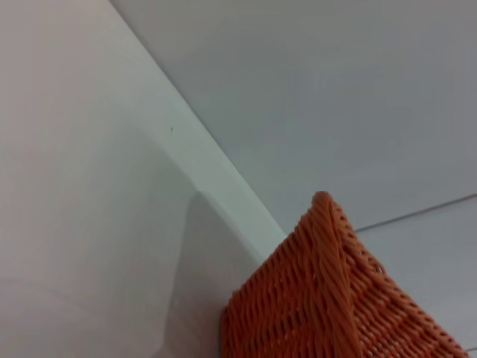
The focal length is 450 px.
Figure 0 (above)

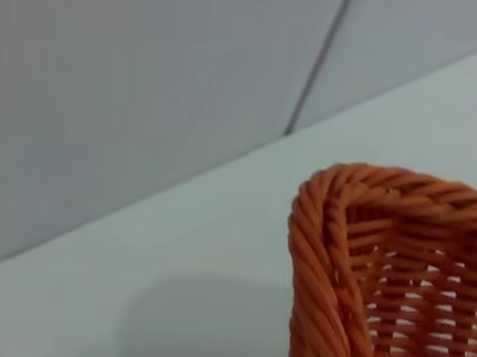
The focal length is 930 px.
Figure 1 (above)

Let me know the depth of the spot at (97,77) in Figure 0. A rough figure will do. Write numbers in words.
twenty-six centimetres

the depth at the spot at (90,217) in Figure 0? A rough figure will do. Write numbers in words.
twenty-one centimetres

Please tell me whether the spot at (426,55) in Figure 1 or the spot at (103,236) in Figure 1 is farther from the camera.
the spot at (426,55) in Figure 1

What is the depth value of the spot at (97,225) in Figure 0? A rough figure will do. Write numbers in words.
twenty-one centimetres

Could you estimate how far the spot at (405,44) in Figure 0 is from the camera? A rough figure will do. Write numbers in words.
thirty-three centimetres

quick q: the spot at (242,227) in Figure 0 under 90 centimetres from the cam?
yep

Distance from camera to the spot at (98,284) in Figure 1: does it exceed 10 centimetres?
yep

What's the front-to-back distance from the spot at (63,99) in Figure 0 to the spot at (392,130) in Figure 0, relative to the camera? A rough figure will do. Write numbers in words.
eighteen centimetres

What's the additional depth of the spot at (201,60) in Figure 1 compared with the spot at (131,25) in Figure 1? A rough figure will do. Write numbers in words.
five centimetres

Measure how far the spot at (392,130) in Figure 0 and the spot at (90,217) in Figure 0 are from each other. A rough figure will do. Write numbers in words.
twenty-eight centimetres

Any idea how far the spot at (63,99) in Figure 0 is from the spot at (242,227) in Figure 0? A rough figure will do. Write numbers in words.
twenty-one centimetres

